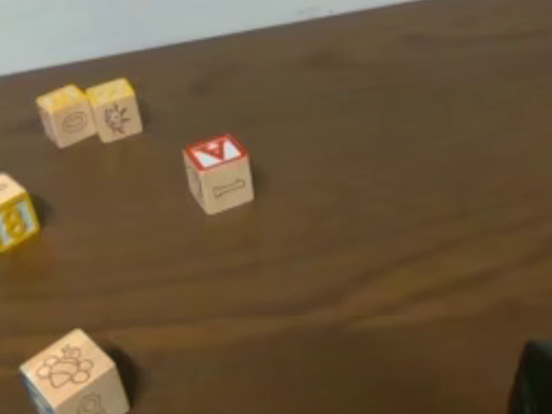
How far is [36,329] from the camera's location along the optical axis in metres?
0.339

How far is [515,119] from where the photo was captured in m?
0.444

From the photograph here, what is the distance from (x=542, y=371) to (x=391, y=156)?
0.333 meters

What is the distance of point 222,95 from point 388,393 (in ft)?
0.892

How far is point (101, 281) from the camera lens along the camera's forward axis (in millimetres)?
362

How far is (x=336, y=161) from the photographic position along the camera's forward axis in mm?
430

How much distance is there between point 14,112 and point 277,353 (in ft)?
1.043

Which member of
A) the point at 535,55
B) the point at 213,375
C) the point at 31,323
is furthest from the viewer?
the point at 535,55

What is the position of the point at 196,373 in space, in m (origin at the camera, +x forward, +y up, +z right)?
(0.311, -0.071, -0.035)

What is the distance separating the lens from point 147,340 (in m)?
0.328

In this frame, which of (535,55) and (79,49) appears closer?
(535,55)

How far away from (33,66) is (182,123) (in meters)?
0.187

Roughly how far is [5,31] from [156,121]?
0.602 feet

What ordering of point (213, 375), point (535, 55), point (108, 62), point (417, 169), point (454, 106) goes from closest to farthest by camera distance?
point (213, 375) → point (417, 169) → point (454, 106) → point (535, 55) → point (108, 62)

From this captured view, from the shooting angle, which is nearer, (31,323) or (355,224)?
(31,323)

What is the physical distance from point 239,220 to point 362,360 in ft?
0.369

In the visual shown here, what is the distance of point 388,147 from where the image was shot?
43.4 centimetres

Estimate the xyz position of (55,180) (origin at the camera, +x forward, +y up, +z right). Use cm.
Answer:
(44.3, 1.6, -14.2)

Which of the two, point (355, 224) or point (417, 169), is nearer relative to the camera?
point (355, 224)

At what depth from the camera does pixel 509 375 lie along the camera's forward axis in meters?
0.301

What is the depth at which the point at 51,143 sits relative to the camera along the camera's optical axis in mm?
480

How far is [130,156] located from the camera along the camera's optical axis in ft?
1.494

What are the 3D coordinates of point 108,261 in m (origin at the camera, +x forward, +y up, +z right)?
(0.375, -0.029, -0.090)
